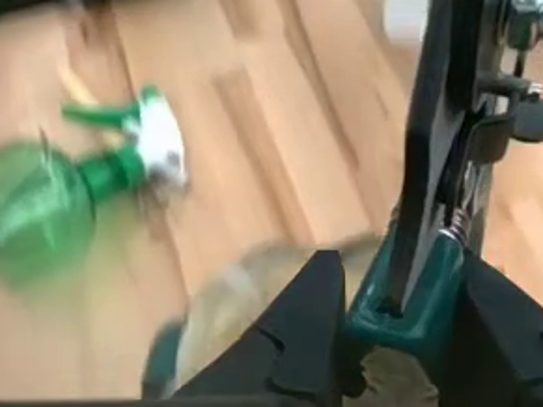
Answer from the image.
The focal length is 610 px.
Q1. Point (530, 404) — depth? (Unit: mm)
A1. 60 mm

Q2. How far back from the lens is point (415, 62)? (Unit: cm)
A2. 49.3 cm

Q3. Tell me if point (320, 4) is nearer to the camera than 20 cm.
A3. no

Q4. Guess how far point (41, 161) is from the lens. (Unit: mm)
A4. 392 mm

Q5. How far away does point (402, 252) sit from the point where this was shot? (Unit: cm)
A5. 8.2 cm

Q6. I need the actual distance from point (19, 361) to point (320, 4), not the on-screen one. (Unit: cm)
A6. 36.8 cm

